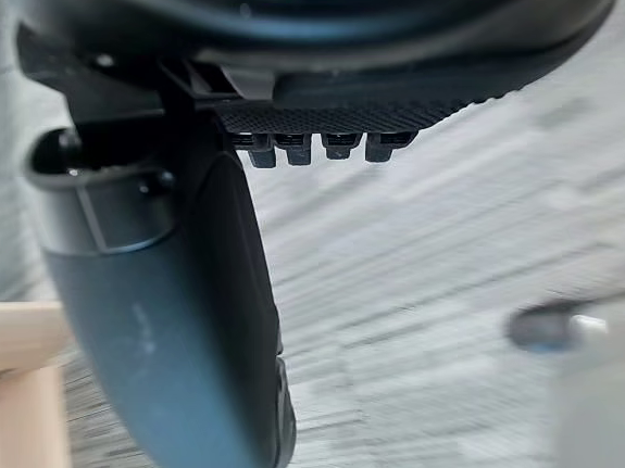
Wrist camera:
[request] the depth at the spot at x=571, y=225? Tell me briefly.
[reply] It's 49.0 centimetres away.
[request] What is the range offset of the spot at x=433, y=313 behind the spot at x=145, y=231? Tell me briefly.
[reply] The spot at x=433, y=313 is 52.7 centimetres farther back.
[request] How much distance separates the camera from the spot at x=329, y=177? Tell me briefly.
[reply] Roughly 70.1 centimetres.
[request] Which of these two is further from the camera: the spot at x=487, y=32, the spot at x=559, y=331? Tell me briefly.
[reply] The spot at x=559, y=331.
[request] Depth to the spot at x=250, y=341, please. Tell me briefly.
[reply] Approximately 5.8 centimetres.
